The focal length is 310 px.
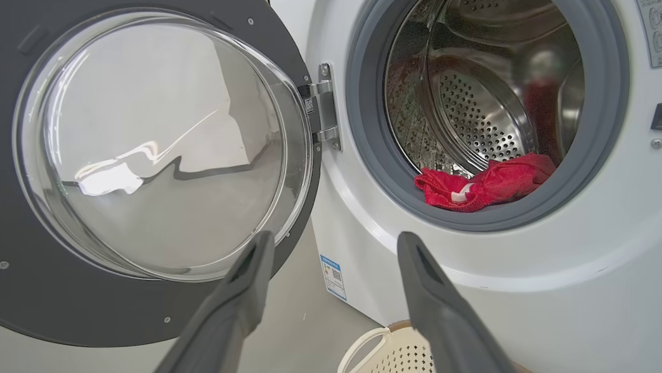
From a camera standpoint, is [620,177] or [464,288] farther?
[464,288]

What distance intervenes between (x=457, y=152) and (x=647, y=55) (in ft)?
1.721

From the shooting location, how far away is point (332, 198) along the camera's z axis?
0.593 meters

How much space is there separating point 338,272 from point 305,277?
0.723 ft

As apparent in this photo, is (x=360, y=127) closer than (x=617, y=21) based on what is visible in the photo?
No

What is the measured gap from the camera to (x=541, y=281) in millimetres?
362

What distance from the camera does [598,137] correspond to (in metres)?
0.288

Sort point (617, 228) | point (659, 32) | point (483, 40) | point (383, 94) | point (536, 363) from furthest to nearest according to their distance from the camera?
point (483, 40) > point (383, 94) > point (536, 363) > point (617, 228) > point (659, 32)

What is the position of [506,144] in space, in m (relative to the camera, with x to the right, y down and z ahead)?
(0.380, -0.089, 0.688)

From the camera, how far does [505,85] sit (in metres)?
0.665

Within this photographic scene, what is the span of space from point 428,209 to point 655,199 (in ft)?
0.791

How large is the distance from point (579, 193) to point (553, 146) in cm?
37.0

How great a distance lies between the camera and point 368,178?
1.741 feet

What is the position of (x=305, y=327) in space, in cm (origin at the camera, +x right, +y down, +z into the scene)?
(-6.0, 33.0, 69.8)

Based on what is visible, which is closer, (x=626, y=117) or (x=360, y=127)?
(x=626, y=117)

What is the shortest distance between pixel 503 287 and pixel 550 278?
0.187ft

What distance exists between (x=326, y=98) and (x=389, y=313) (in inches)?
16.48

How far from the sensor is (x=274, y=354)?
0.638 meters

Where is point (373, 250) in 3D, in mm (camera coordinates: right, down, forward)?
(77, 118, 561)

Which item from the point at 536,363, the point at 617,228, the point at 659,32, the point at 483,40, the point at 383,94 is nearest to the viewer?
the point at 659,32

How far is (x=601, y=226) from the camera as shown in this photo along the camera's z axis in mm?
308

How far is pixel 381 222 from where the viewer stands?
1.786 ft

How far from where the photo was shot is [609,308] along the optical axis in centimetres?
31.0
